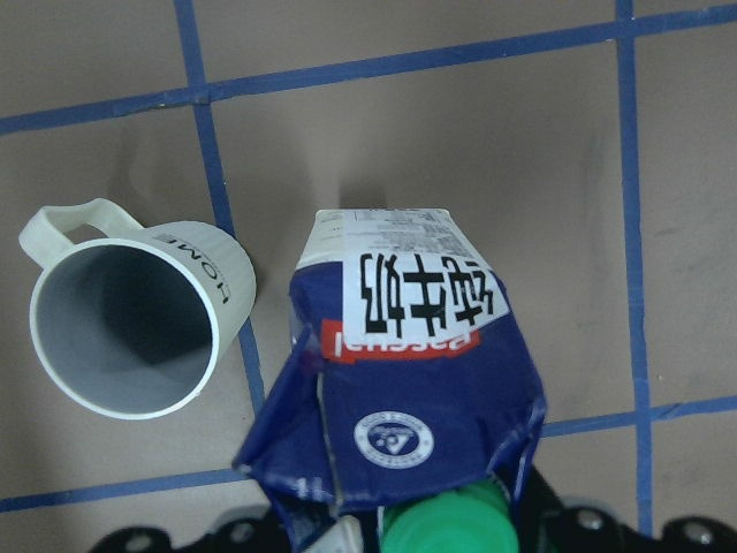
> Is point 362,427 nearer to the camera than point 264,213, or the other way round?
Point 362,427
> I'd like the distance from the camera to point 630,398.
34.6 cm
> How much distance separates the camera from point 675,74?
30.4 cm
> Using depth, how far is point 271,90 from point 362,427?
23.5 cm
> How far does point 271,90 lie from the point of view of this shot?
30.3 cm
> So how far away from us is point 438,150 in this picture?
31.1 cm
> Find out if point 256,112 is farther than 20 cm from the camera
Yep
